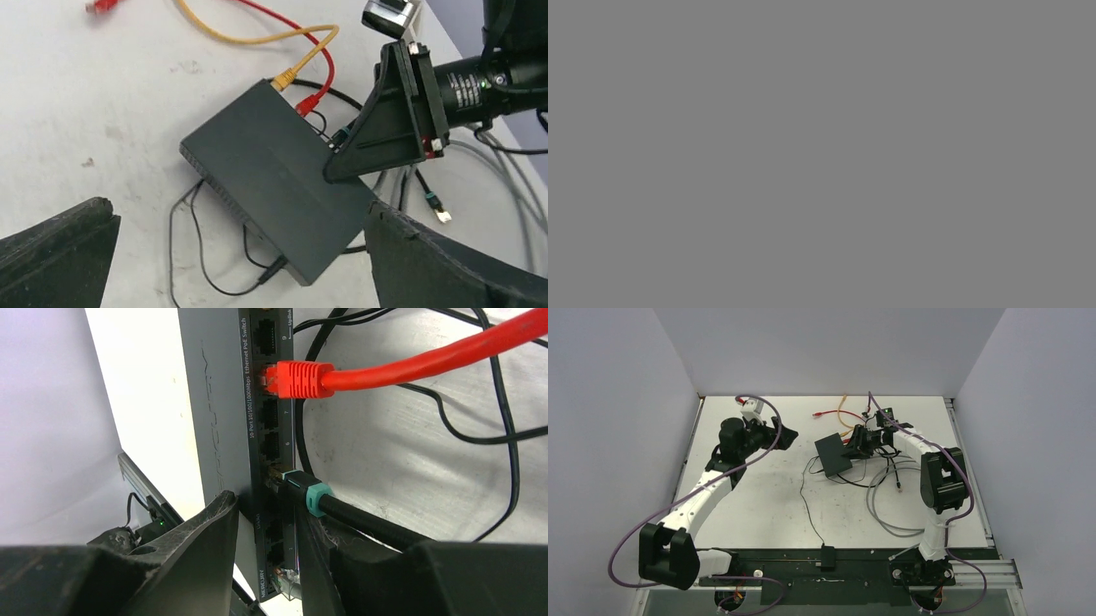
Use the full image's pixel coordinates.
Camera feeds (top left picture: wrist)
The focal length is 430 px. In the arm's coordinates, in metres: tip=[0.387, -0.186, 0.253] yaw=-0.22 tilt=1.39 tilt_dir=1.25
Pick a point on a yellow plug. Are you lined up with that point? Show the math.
Yellow plug: pixel (285, 76)
Going straight down, the gripper lands at: (112, 302)
Offset right in the image: about 0.127 m
Offset up in the image: about 0.221 m
Image right, in the arm's axes = (cos(yaw), sin(yaw)) = (cos(-0.22), sin(-0.22)) = (0.976, -0.218)
Image up, in the arm's axes = (-sin(yaw), cos(yaw)) = (0.218, 0.976)
Move = offset right * image right + offset up * image up = 0.127 * (0.976, -0.218) + 0.221 * (0.218, 0.976) = (0.172, 0.188) m
Goal = tip + move = (0.387, -0.186) + (0.172, 0.188) = (0.559, 0.002) m
Distance to move = sqrt(0.172^2 + 0.188^2) = 0.255 m
Lined up (within 0.02 m)? 0.255 >= 0.02, so no
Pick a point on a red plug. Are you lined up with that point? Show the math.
Red plug: pixel (307, 102)
Going straight down, the gripper lands at: (112, 302)
Offset right in the image: about 0.159 m
Offset up in the image: about 0.207 m
Image right, in the arm's axes = (cos(yaw), sin(yaw)) = (cos(-0.22), sin(-0.22)) = (0.976, -0.218)
Image up, in the arm's axes = (-sin(yaw), cos(yaw)) = (0.218, 0.976)
Move = offset right * image right + offset up * image up = 0.159 * (0.976, -0.218) + 0.207 * (0.218, 0.976) = (0.200, 0.167) m
Goal = tip + move = (0.387, -0.186) + (0.200, 0.167) = (0.587, -0.019) m
Distance to move = sqrt(0.200^2 + 0.167^2) = 0.261 m
Lined up (within 0.02 m)? 0.261 >= 0.02, so no
